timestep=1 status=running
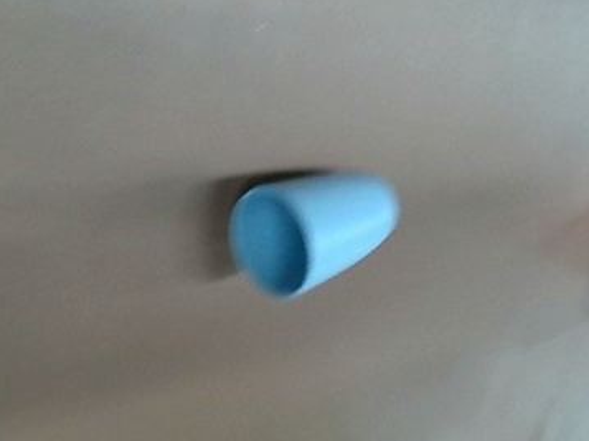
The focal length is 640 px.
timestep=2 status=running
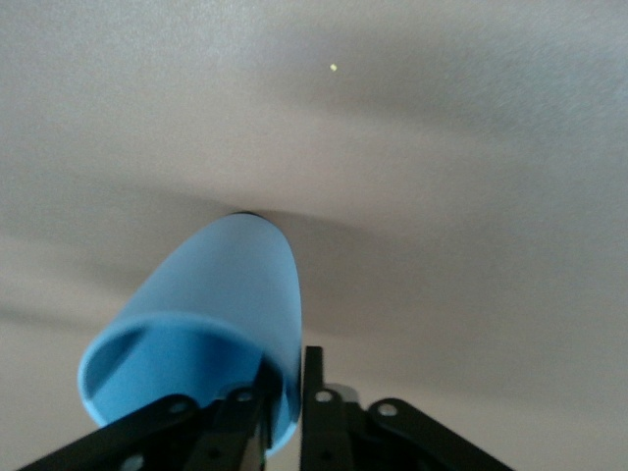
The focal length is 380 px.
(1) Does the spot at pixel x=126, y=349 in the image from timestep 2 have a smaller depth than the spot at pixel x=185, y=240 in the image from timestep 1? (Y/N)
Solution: Y
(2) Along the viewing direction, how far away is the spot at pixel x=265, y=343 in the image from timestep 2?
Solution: 12.5 cm
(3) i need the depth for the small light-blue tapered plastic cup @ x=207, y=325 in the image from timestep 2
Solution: 12.0 cm
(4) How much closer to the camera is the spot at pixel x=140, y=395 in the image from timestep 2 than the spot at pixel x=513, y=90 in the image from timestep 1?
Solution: 47.6 cm
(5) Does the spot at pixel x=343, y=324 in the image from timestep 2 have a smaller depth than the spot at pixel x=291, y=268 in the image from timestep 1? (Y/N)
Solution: Y
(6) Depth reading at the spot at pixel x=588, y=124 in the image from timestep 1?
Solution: 75.4 cm
